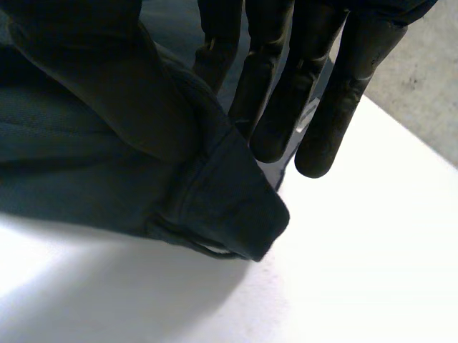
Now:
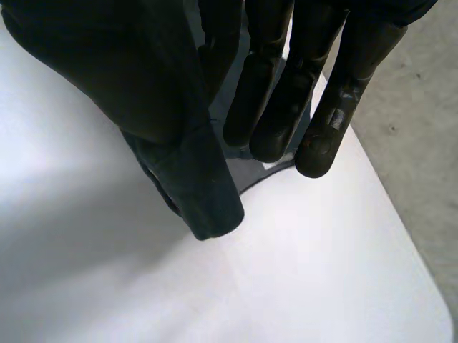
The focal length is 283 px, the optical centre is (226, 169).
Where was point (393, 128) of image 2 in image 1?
[415, 82]
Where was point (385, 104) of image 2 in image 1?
[396, 60]
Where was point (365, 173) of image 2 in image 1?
[405, 138]
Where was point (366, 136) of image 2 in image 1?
[388, 101]
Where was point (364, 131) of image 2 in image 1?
[384, 97]
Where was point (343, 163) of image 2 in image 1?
[379, 134]
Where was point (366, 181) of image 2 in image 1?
[411, 147]
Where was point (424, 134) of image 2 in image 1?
[454, 74]
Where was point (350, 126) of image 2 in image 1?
[366, 98]
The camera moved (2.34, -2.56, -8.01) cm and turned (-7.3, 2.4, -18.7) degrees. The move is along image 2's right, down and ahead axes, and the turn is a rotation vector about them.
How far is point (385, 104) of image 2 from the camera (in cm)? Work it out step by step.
Same point in image 1: (396, 60)
Lens distortion: small
Corrected for the turn = (396, 60) rotated by (7.3, -2.4, 18.7) degrees = (420, 82)
Disparity in x = 420 − 385 = 35 px
Pixels from centre = 420 − 226 = 194 px
Depth = (focal length × move right − pixels from centre × move ahead) / disparity = (283 × 2.34 − 194 × (-8.01)) / 35 = (662.22 − (-1553.94)) / 35 = 2216.16 / 35 = 63.3 cm
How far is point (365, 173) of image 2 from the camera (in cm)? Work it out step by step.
Same point in image 1: (405, 138)
Lens distortion: small
Corrected for the turn = (405, 138) rotated by (7.3, -2.4, 18.7) degrees = (397, 160)
Disparity in x = 397 − 365 = 32 px
Pixels from centre = 397 − 226 = 171 px
Depth = (focal length × move right − pixels from centre × move ahead) / disparity = (283 × 2.34 − 171 × (-8.01)) / 32 = (662.22 − (-1369.71)) / 32 = 2031.93 / 32 = 63.5 cm
